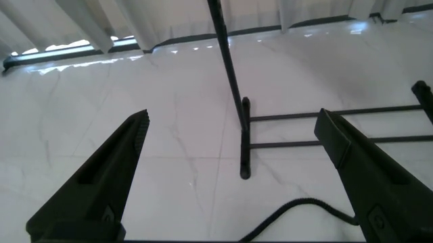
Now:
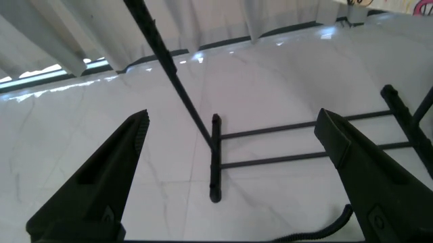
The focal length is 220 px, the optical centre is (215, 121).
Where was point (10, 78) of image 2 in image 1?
[36, 50]
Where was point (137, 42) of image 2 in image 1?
[167, 23]
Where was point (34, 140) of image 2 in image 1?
[61, 110]
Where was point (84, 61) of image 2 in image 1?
[112, 38]
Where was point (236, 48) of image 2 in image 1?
[265, 37]
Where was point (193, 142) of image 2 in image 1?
[221, 123]
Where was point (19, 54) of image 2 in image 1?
[49, 27]
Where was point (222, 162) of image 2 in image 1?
[251, 142]
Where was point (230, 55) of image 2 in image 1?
[258, 42]
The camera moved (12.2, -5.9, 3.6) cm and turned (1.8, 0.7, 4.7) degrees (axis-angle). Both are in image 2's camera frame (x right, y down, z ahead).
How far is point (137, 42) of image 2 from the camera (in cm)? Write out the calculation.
Match in image 1: (167, 23)
Lens distortion: small
With the camera's turn undone = (167, 23) rotated by (-1.8, -0.7, -4.7) degrees = (157, 35)
Parallax in x = 157 - 137 = 20 px
Pixels from centre = 157 - 215 = -58 px
Depth = (focal length × move right - pixels from centre × move ahead) / parallax = (220 × 12.2 - (-58) × 3.6) / 20 = (2684 - (-208.8)) / 20 = 2892.8 / 20 = 144.6 cm
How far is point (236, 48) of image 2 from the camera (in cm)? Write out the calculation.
Match in image 1: (265, 37)
Lens distortion: small
With the camera's turn undone = (265, 37) rotated by (-1.8, -0.7, -4.7) degrees = (255, 41)
Parallax in x = 255 - 236 = 19 px
Pixels from centre = 255 - 215 = 40 px
Depth = (focal length × move right - pixels from centre × move ahead) / parallax = (220 × 12.2 - 40 × 3.6) / 19 = (2684 - 144) / 19 = 2540 / 19 = 133.7 cm
